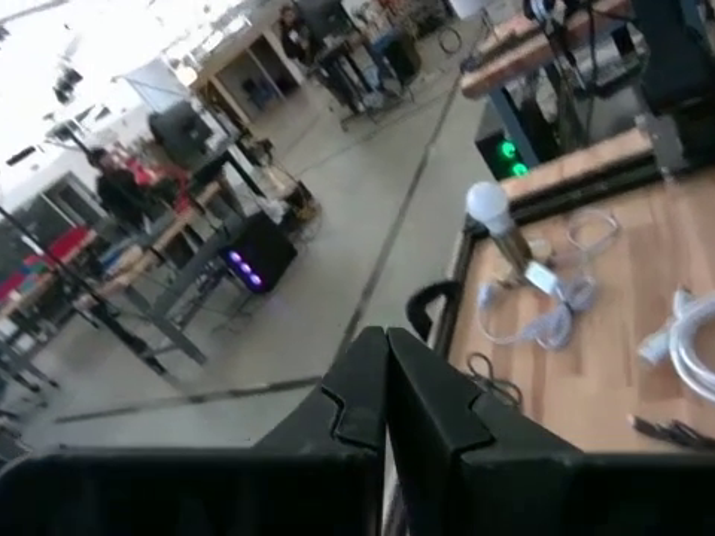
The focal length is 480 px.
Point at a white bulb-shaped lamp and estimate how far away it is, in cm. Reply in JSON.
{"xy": [486, 200], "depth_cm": 68.4}
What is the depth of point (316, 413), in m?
0.07
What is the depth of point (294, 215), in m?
4.87
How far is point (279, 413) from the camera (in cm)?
255.8
